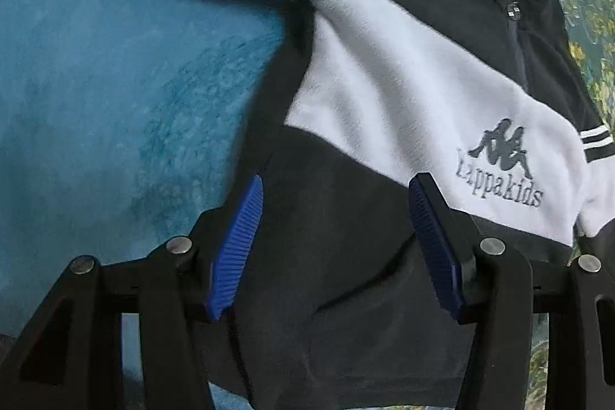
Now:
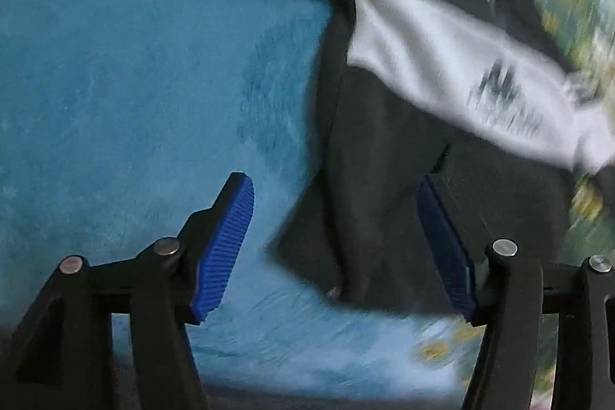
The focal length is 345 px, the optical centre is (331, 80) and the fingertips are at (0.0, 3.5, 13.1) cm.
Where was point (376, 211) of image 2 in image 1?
[293, 320]
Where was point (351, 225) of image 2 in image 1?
[256, 337]
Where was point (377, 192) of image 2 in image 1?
[300, 297]
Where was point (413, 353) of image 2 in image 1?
out of view
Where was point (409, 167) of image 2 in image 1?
[353, 267]
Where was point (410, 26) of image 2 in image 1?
[390, 64]
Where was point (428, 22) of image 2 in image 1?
[417, 59]
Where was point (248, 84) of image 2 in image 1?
[148, 144]
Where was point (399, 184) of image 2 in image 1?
[332, 291]
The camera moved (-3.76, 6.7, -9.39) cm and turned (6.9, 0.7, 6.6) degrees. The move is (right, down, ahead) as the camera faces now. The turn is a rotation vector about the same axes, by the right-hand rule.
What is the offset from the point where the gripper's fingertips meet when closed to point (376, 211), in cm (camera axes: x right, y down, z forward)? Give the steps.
In image 1: (293, 320)
Lens distortion: too large to triangulate
Estimated depth ≈ 25.5 cm
Right of the camera ≈ 3.5 cm
Down from the camera ≈ 10.3 cm
From the fingertips = (right, down, depth) - fingertips = (3.5, 10.3, 25.5) - (0.0, 3.5, 13.1) = (3.5, 6.8, 12.4) cm
Is that point where the fingertips would close? no
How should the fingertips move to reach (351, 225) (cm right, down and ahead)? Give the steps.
In image 1: (256, 337)
Lens distortion: too large to triangulate
Estimated depth ≈ 24.0 cm
Right of the camera ≈ 1.5 cm
Down from the camera ≈ 10.8 cm
From the fingertips = (right, down, depth) - fingertips = (1.5, 10.8, 24.0) - (0.0, 3.5, 13.1) = (1.5, 7.3, 10.9) cm
Is that point where the fingertips would close? no
